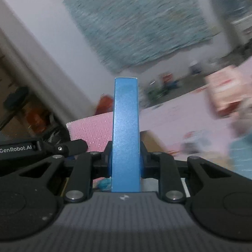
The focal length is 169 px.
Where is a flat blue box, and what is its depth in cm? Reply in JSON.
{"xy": [125, 130], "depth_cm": 10.7}
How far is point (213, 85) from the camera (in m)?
0.476
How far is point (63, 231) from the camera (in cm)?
3.8
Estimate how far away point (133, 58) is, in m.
1.810
